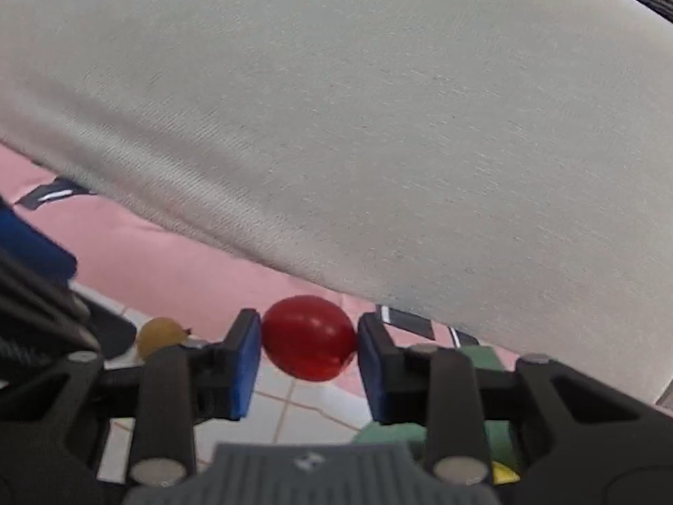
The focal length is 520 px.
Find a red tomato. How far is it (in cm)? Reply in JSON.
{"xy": [307, 333], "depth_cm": 13.8}
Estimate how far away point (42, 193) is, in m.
0.318
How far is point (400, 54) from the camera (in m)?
0.329
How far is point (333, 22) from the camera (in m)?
0.330
